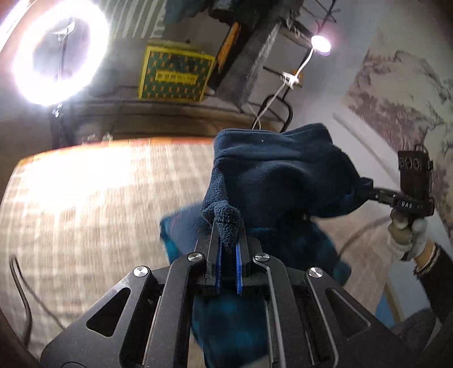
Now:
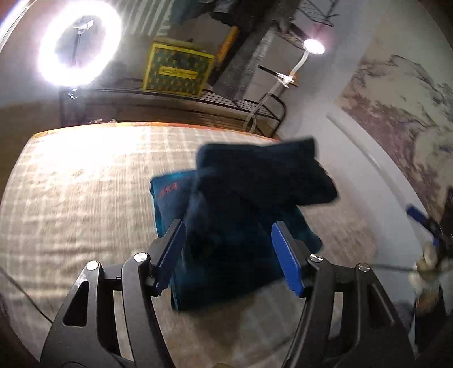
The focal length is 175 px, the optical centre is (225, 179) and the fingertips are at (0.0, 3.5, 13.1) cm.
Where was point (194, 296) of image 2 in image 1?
[233, 363]
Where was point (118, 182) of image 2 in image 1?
[118, 227]
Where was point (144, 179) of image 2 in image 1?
[150, 220]
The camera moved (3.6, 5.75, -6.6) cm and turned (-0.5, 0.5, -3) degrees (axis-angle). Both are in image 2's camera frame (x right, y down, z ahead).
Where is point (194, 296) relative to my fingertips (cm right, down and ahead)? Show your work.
In image 1: (233, 363)
Lens distortion: too large to triangulate
Depth by eye ≈ 18.2 cm
Right of the camera ≈ -3.9 cm
Down from the camera ≈ 14.8 cm
From the fingertips = (right, down, depth) - fingertips = (-3.9, 14.8, 18.2) - (0.0, 3.5, 13.1) = (-3.9, 11.3, 5.1) cm
If I closed now, would that point be between the fingertips? no
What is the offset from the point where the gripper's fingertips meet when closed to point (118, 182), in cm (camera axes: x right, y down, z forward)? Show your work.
In image 1: (118, 227)
Lens distortion: too large to triangulate
Depth by eye ≈ 29.4 cm
Right of the camera ≈ -20.9 cm
Down from the camera ≈ 0.6 cm
From the fingertips = (right, down, depth) - fingertips = (-20.9, 0.6, 29.4) - (0.0, 3.5, 13.1) = (-20.9, -2.9, 16.3) cm
If I closed now, would that point be between the fingertips? no
